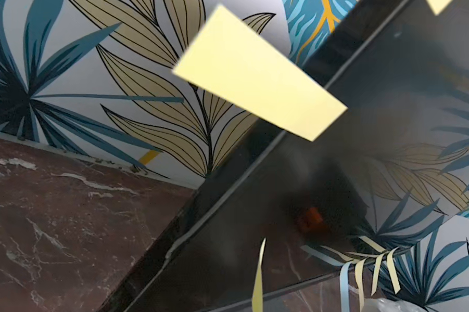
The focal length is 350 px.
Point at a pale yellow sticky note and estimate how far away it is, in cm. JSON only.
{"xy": [230, 61], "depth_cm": 9.1}
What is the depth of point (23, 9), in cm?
43.8
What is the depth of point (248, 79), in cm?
9.9
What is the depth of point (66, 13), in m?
0.459
